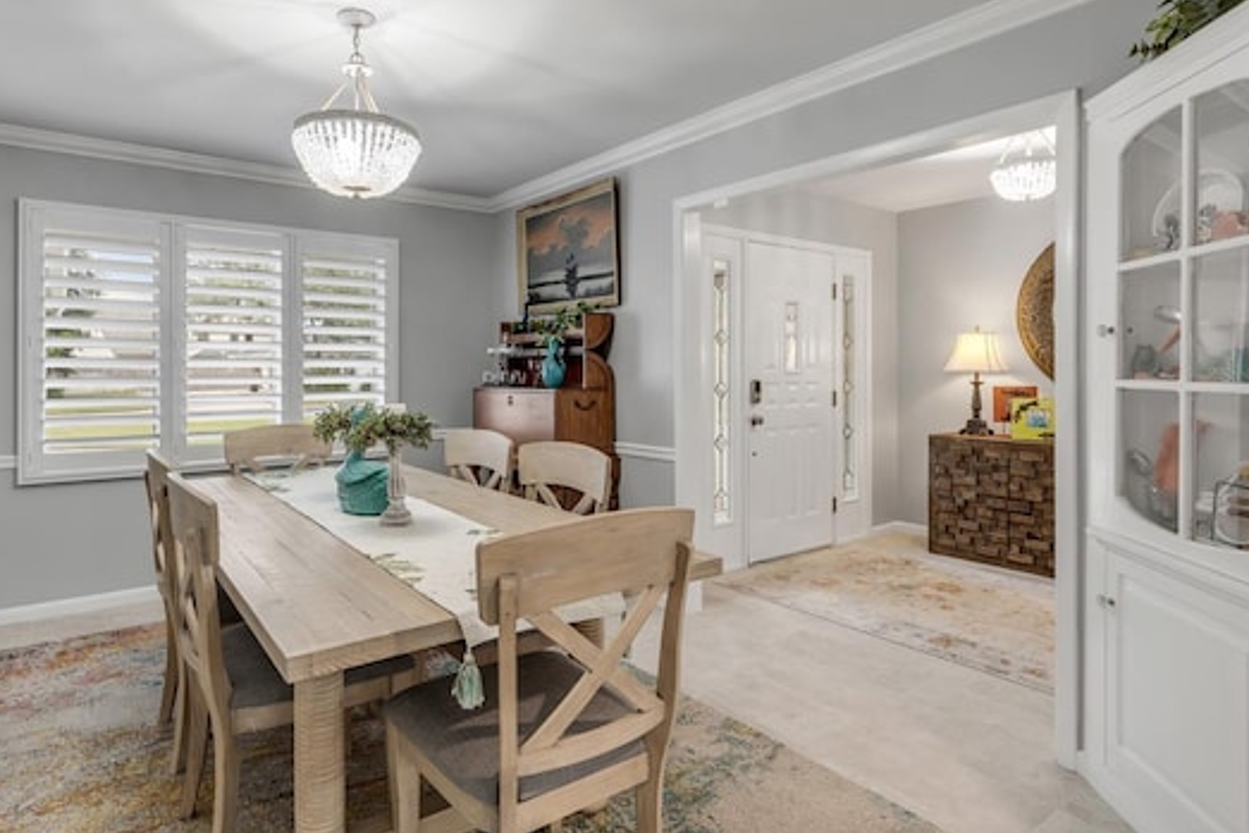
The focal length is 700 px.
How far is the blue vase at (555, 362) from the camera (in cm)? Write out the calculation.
Endpoints: (553, 336), (553, 389)
Real size ≈ 31.7 cm
Apparent size = 389 − 336 = 53 px
Distance from the camera = focal length × real size ÷ apparent size = 700 × 31.7 ÷ 53 = 418.7 cm
